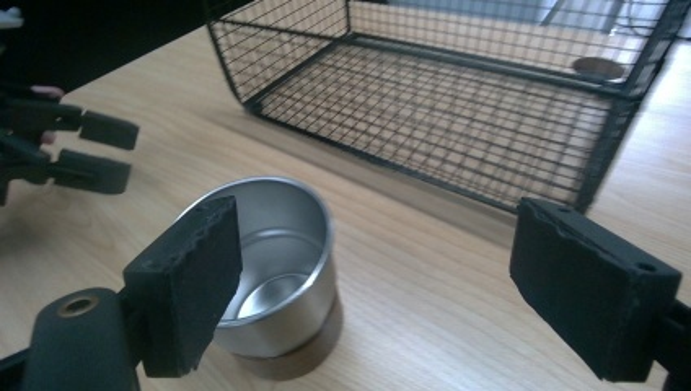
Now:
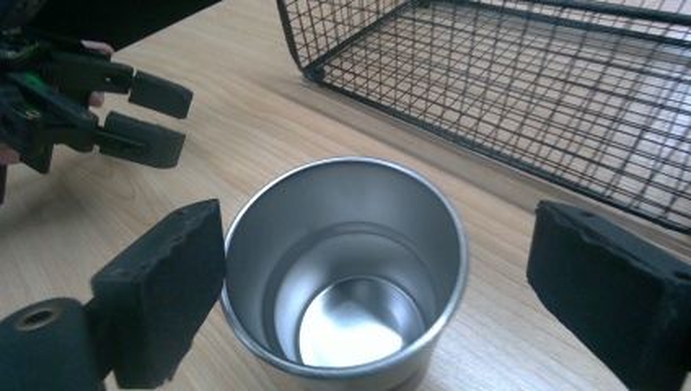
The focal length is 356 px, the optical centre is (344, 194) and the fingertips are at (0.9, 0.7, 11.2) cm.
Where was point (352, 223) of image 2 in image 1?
[271, 229]
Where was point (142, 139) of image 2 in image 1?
[93, 170]
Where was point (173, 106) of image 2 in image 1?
[121, 139]
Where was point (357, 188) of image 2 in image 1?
[268, 200]
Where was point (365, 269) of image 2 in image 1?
[289, 268]
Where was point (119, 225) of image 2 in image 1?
[78, 251]
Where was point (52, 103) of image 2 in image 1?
[7, 144]
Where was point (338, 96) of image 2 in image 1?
[274, 126]
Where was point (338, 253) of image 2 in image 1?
[264, 256]
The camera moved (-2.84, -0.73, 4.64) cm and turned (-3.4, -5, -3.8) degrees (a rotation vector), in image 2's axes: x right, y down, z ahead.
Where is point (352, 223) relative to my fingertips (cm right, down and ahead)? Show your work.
Match in image 1: (271, 229)
Lens distortion: small
Without the rotation = (271, 229) rotated by (3.4, 5, 3.8) degrees = (302, 204)
Parallax in x = 302 - 352 = -50 px
Pixels from centre = 302 - 344 = -42 px
Depth = (focal length × move right - pixels from centre × move ahead) / parallax = (356 × (-2.84) - (-42) × 4.64) / (-50) = (-1011.04 - (-194.88)) / (-50) = -816.16 / (-50) = 16.3 cm
Right of the camera = (x - centre x) × depth / focal length = (352 - 344) × 16.3 / 356 = 0.4 cm
Down from the camera = (y - centre y) × depth / focal length = (223 - 194) × 16.3 / 356 = 1.3 cm
Offset = (right, down, depth) - fingertips = (0.4, 1.3, 16.3) - (0.9, 0.7, 11.2) = (-0.5, 0.6, 5.1) cm
Is that point where the fingertips would close? no
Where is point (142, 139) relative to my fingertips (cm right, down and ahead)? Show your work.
Match in image 1: (93, 170)
Lens distortion: small
Without the rotation = (93, 170) rotated by (3.4, 5, 3.8) degrees = (138, 136)
Parallax in x = 138 - 142 = -4 px, too small to triangulate
Depth by eye ≈ 19.4 cm
Right of the camera = (x - centre x) × depth / focal length = (142 - 344) × 19.4 / 356 = -11.0 cm
Down from the camera = (y - centre y) × depth / focal length = (139 - 194) × 19.4 / 356 = -3.0 cm
Offset = (right, down, depth) - fingertips = (-11.0, -3.0, 19.4) - (0.9, 0.7, 11.2) = (-11.9, -3.7, 8.2) cm
Is that point where the fingertips would close? no
